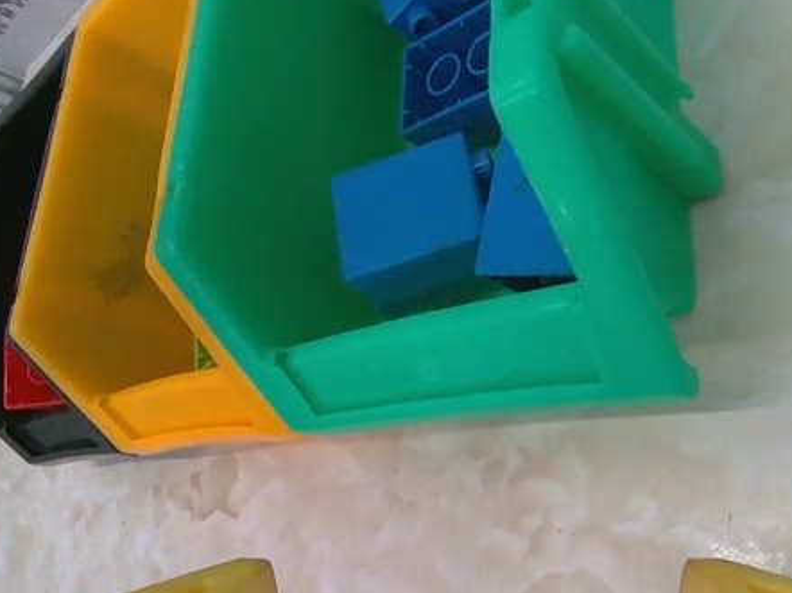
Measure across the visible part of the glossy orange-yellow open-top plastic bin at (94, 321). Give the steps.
True span ≈ 18.2 cm
Edges: (94, 5), (161, 450)
Apparent span = sqrt((161 - 94)^2 + (450 - 5)^2) = 450 px
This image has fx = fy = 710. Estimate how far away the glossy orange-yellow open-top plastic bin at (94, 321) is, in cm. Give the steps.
Distance = focal length * true span / apparent span = 710 * 18.2 / 450 = 28.7 cm
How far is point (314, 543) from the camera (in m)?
0.240
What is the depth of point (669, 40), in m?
0.181
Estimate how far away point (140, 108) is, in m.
0.300
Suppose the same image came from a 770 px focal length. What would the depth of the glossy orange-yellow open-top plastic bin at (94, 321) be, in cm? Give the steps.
Distance = focal length * true span / apparent span = 770 * 18.2 / 450 = 31.1 cm
